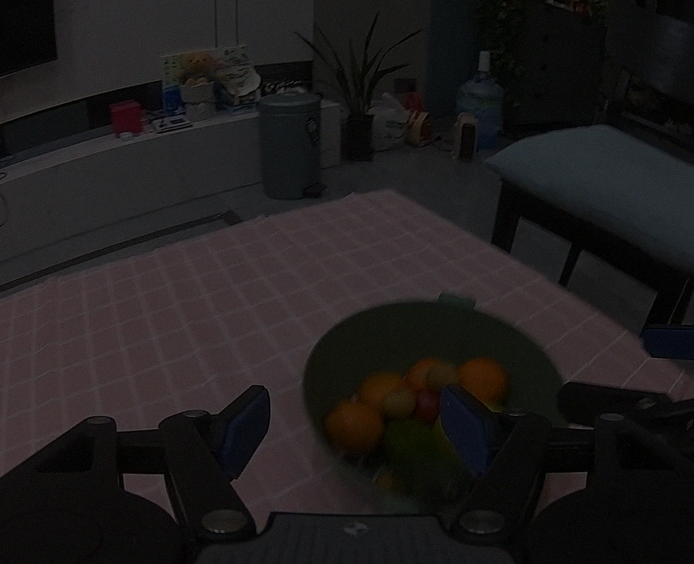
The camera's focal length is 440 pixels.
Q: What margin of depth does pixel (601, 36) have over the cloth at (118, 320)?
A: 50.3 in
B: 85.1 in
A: B
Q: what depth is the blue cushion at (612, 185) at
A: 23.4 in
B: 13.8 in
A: A
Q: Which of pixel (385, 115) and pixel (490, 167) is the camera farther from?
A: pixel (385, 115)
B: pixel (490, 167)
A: A
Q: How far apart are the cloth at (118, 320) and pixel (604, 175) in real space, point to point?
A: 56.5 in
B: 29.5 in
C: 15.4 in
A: B
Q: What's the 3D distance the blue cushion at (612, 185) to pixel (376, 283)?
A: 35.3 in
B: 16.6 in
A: B
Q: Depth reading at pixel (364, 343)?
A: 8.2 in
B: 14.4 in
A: B
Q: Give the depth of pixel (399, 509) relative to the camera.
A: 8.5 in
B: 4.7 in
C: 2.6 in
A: A
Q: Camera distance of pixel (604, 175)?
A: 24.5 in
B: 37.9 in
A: A
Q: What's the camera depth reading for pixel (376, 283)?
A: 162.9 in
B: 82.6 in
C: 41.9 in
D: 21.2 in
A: D
